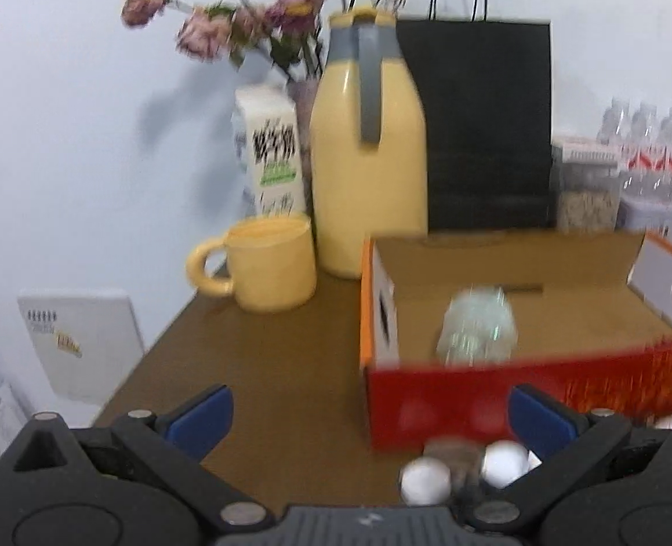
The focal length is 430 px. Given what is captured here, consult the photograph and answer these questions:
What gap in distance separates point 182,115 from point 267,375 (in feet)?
1.88

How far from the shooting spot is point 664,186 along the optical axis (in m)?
0.58

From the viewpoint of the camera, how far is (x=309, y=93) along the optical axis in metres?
0.55

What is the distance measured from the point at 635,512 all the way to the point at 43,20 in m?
1.10

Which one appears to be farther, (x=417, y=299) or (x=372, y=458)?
(x=417, y=299)

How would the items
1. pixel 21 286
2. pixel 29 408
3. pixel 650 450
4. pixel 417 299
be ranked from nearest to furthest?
pixel 650 450 < pixel 417 299 < pixel 21 286 < pixel 29 408

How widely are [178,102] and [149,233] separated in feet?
0.89

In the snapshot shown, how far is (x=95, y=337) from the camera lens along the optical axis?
94.9cm

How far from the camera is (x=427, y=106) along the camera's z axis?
1.861 ft

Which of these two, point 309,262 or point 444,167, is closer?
point 309,262

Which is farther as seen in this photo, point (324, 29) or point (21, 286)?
point (21, 286)

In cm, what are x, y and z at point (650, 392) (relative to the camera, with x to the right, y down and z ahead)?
(20.6, 7.9, 22.2)

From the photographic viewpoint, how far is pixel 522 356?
1.106 feet

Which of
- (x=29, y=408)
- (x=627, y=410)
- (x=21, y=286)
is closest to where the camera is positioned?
(x=627, y=410)

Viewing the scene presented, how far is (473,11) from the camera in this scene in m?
0.56

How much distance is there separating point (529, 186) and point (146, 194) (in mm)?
688

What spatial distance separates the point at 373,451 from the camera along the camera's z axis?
254 mm

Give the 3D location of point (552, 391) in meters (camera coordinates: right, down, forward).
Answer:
(0.125, 0.069, 0.224)

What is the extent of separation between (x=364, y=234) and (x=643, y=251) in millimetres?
328

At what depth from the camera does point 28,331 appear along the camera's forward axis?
3.259 ft

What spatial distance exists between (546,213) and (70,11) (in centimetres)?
98.7

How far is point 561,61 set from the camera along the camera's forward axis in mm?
589

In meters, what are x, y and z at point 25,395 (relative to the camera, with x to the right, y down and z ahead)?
(-1.049, 0.397, 1.131)
